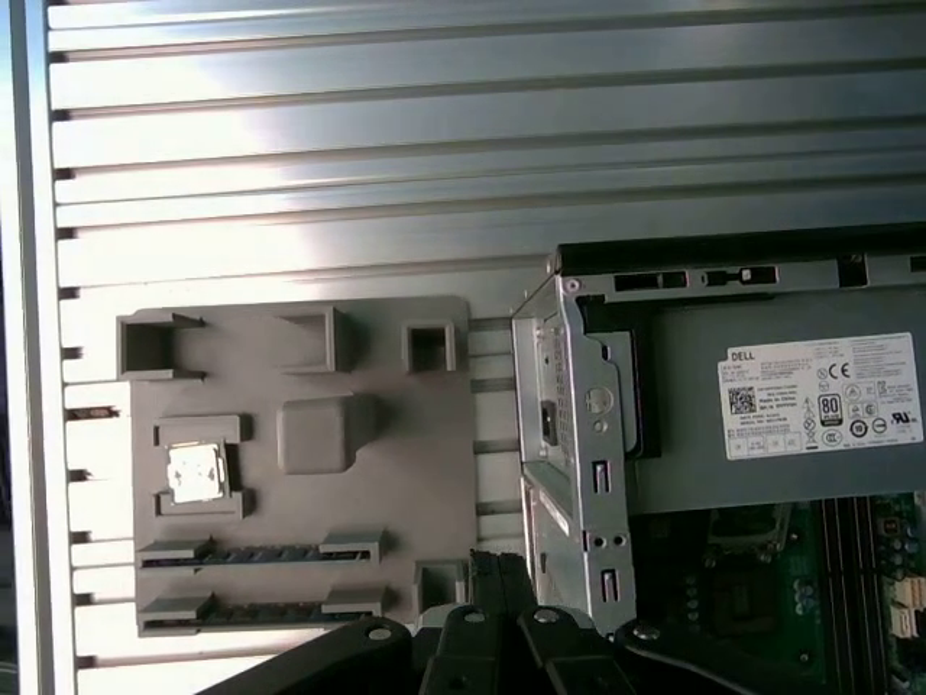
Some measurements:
<question>Does the cpu stretch wider than 14 mm?</question>
<answer>yes</answer>
<question>Find the depth of the cpu.</question>
<answer>351 mm</answer>
<question>What's the camera's distance to the grey fixture plate?</question>
<answer>367 mm</answer>
